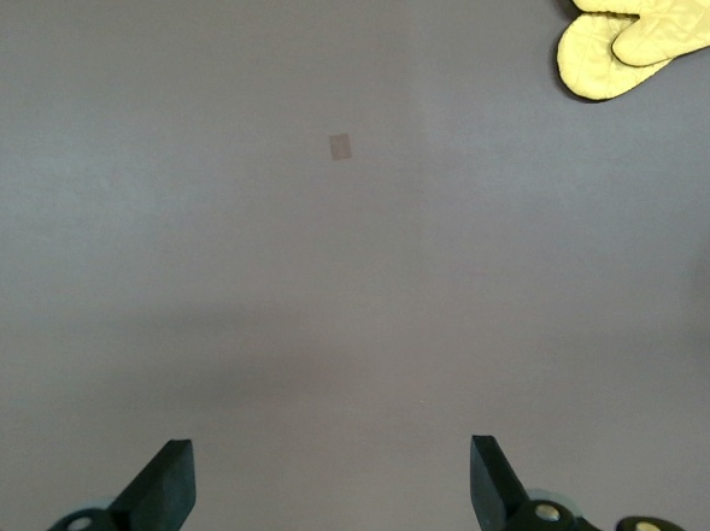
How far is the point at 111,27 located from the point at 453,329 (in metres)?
0.549

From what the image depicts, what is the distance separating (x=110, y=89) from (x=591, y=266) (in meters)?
0.620

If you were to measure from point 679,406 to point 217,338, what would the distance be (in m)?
0.587

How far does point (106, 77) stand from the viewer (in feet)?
1.854

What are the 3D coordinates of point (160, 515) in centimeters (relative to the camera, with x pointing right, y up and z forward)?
(-5.3, -6.8, 12.7)

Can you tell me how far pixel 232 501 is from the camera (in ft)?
2.016

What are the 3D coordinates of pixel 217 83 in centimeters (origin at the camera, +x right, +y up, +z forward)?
(-16.4, 21.7, 55.9)

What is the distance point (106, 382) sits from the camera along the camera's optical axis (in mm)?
606

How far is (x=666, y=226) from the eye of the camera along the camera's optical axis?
0.550 meters

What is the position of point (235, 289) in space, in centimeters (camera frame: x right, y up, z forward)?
(-14.8, -3.0, 58.3)

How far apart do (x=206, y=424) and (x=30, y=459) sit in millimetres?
246

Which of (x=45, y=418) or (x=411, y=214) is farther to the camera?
(x=45, y=418)

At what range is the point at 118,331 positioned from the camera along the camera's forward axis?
1.961 ft

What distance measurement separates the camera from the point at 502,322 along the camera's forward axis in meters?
0.572

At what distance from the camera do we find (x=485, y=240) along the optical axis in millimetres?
562

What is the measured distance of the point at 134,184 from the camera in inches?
22.71

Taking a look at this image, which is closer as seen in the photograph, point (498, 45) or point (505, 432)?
point (498, 45)

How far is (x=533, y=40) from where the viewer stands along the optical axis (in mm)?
536

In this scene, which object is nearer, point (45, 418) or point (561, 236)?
point (561, 236)

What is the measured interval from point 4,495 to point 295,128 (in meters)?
0.624

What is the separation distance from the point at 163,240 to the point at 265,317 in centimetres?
15.9
